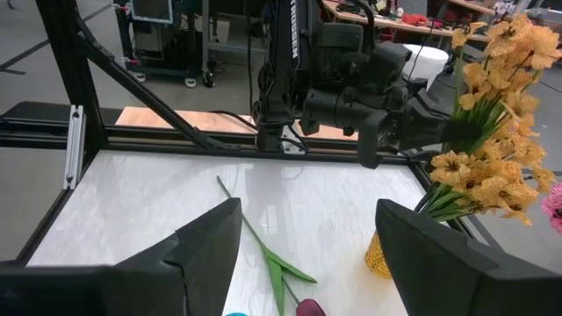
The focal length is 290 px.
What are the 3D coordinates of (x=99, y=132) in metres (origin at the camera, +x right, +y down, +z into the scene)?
(-0.363, -0.054, 0.559)

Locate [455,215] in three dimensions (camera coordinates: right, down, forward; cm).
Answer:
(20.1, 6.5, 32.8)

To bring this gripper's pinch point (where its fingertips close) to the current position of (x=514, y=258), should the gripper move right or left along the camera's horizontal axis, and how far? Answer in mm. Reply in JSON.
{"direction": "right", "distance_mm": 41}

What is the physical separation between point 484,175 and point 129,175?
558mm

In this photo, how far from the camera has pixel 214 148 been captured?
2.024 ft

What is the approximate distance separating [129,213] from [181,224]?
8.9cm

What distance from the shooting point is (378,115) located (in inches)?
11.35

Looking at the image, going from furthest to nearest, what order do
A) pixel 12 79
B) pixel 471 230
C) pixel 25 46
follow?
pixel 25 46, pixel 12 79, pixel 471 230

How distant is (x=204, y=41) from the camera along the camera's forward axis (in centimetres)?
249.0

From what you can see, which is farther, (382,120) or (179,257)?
(382,120)

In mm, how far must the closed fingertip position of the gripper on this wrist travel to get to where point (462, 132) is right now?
247

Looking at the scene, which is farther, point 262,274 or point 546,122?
point 546,122

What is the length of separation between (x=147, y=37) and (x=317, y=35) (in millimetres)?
2498

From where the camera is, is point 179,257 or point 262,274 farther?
point 262,274

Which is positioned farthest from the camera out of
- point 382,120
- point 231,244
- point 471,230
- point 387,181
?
point 387,181

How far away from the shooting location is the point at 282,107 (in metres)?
0.546

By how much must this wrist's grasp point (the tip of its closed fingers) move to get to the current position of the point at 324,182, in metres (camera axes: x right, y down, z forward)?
(0.080, 0.031, 0.510)

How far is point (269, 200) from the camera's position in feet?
1.808

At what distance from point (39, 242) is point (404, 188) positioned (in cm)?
67.8

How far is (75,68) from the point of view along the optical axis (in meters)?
0.473

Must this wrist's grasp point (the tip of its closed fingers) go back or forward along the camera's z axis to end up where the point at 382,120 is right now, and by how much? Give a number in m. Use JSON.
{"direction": "forward", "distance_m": 0.173}

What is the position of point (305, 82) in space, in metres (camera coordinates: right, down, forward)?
(0.031, -0.106, 0.390)

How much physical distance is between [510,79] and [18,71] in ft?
10.630

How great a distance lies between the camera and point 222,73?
291.6 cm

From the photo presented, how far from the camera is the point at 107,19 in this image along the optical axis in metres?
3.568

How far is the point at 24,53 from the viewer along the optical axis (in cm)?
258.4

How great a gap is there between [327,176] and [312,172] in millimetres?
36
